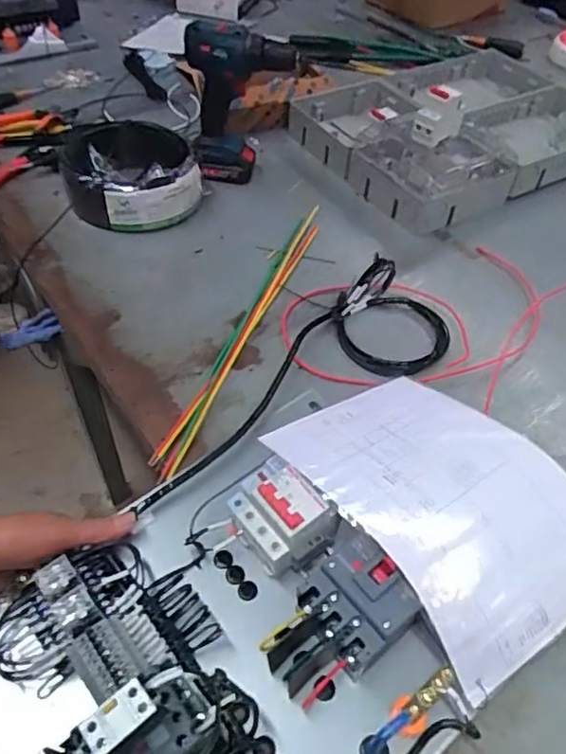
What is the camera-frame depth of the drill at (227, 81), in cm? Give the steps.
Edges: (236, 23), (236, 184)
True size across the view ≈ 23.6 cm
Apparent size = 184 - 23 = 161 px
Focal length ≈ 610 px
Distance from the camera = focal length * true size / apparent size = 610 * 23.6 / 161 = 89.4 cm
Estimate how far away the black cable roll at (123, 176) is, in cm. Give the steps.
Edges: (60, 174), (201, 174)
True size across the view ≈ 20.7 cm
Apparent size = 201 - 60 = 141 px
Distance from the camera = focal length * true size / apparent size = 610 * 20.7 / 141 = 89.6 cm
